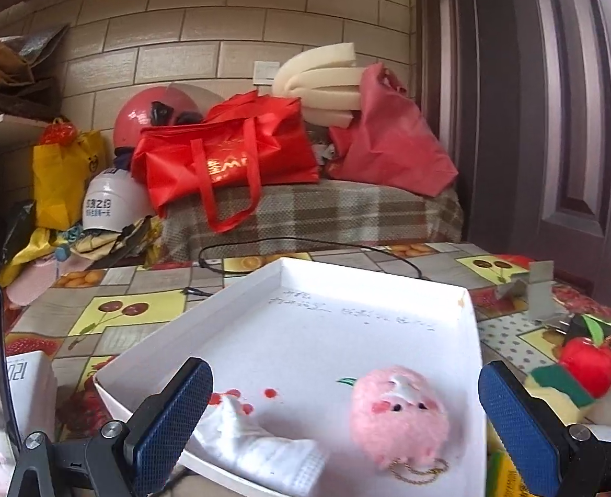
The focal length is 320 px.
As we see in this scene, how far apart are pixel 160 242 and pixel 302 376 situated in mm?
530

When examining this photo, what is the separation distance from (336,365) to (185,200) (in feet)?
1.686

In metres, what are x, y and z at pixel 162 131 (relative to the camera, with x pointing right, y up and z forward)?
(-0.313, 0.255, 0.619)

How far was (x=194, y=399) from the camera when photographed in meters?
0.093

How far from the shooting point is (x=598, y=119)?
491mm

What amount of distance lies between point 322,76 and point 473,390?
739mm

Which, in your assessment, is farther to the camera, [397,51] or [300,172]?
[397,51]

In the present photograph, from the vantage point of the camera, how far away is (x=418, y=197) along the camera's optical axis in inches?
28.24

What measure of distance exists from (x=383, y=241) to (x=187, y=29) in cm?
90.3

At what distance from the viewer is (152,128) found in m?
0.614

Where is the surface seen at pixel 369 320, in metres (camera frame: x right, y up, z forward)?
(0.071, -0.080, 0.348)

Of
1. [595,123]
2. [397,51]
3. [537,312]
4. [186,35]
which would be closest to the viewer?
[537,312]

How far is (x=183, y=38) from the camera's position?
0.818 meters

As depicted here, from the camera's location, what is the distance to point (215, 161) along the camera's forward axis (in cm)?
62.6

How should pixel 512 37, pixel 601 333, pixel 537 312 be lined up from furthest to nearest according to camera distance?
pixel 512 37 > pixel 537 312 > pixel 601 333

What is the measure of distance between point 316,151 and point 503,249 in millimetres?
625

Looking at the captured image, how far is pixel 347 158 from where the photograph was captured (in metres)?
0.765

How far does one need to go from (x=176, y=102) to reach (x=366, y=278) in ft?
2.161

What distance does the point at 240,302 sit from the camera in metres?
0.350

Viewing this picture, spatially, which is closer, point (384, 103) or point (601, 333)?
point (601, 333)

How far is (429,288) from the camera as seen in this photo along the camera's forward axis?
355 mm

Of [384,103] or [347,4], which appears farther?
[347,4]

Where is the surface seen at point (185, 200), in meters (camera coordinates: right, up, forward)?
(-0.254, 0.105, 0.646)
